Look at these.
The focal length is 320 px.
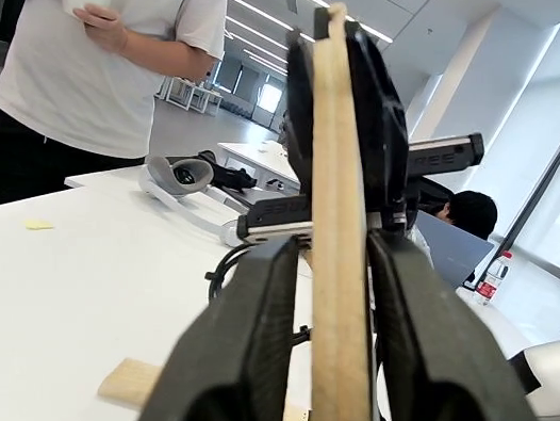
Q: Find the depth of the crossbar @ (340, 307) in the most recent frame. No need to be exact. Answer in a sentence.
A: From where the picture was taken, the crossbar @ (340, 307) in the most recent frame is about 0.07 m away.
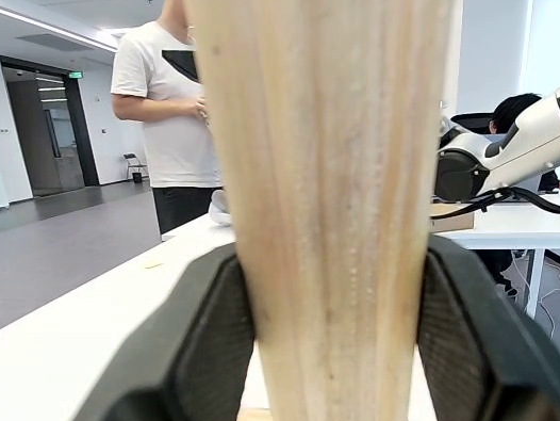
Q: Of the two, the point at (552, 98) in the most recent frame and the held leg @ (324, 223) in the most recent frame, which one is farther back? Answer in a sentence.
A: Looking at the point at (552, 98) in the most recent frame and the held leg @ (324, 223) in the most recent frame, the one further back is the point at (552, 98) in the most recent frame.
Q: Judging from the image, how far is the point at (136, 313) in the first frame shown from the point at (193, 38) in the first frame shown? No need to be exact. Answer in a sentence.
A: distance from the point at (136, 313) in the first frame shown to the point at (193, 38) in the first frame shown is roughly 0.77 m
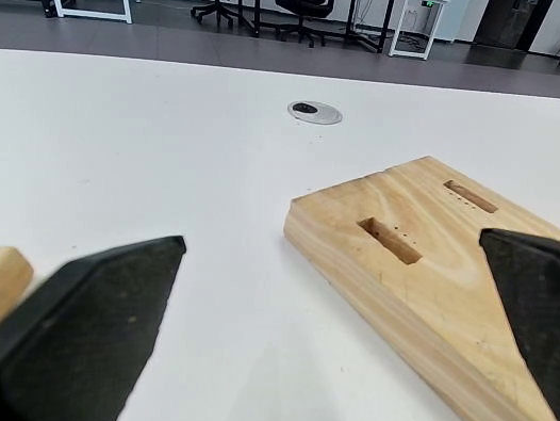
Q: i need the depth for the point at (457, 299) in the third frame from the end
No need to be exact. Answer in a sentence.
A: Relative to the camera, the point at (457, 299) in the third frame from the end sits at a depth of 0.06 m.
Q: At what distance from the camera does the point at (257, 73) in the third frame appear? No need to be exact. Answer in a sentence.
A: Seen from the camera, the point at (257, 73) in the third frame lies at a depth of 0.45 m.
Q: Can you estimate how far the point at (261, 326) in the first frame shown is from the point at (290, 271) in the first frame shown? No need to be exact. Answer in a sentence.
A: The vector from the point at (290, 271) in the first frame shown to the point at (261, 326) in the first frame shown has a length of 0.03 m.
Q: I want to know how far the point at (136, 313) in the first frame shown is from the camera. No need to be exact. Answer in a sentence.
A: Measured from the camera, the point at (136, 313) in the first frame shown is 0.47 m away.
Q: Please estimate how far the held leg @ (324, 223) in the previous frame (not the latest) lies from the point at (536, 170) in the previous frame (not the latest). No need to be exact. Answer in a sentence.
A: Taking depth into account, the held leg @ (324, 223) in the previous frame (not the latest) and the point at (536, 170) in the previous frame (not the latest) are 0.36 m apart.
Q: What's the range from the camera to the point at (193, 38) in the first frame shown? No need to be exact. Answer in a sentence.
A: The camera's distance to the point at (193, 38) in the first frame shown comes out to 0.94 m.
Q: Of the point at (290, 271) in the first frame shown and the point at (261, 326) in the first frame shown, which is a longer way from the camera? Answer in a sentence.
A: Ranking the point at (290, 271) in the first frame shown and the point at (261, 326) in the first frame shown by depth, the farther comes out as the point at (290, 271) in the first frame shown.
